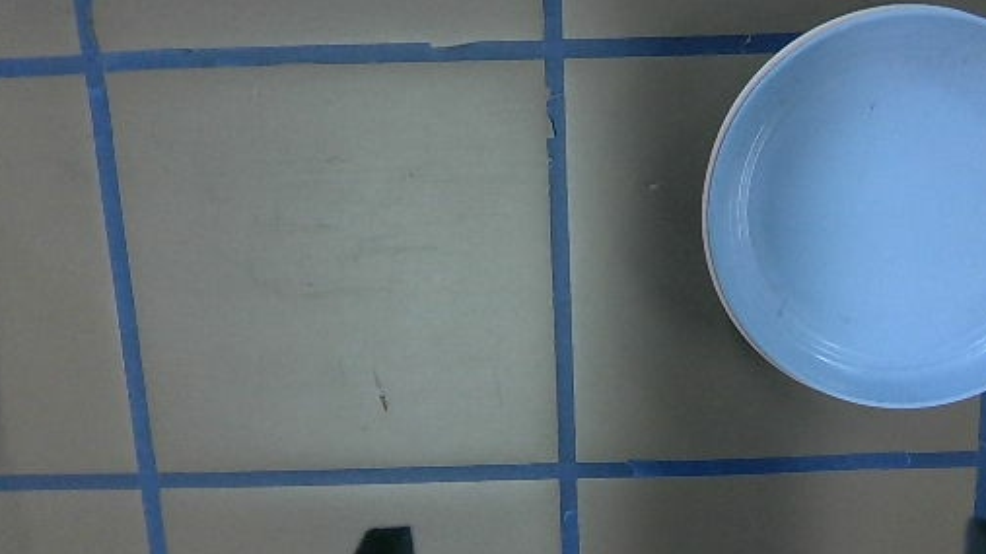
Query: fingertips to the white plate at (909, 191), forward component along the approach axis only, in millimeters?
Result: It's 332 millimeters.
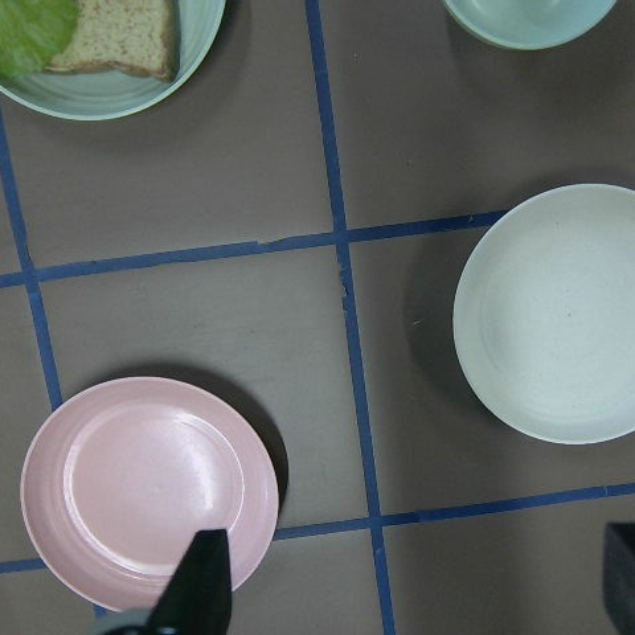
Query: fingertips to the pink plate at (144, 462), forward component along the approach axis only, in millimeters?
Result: It's 331 millimeters.
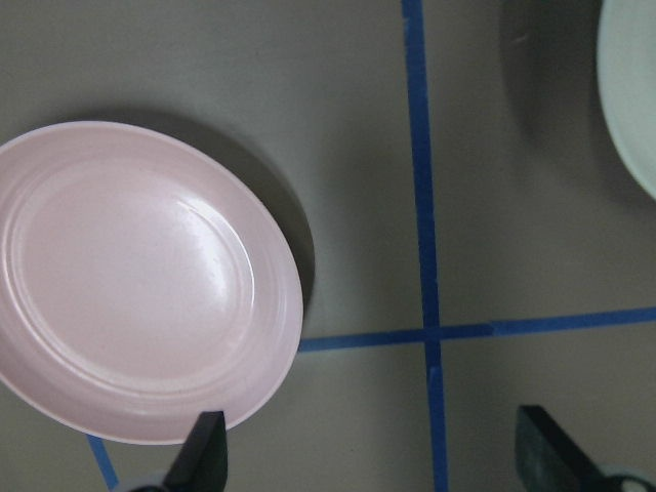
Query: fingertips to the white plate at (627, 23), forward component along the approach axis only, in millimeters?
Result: It's 73 millimeters.
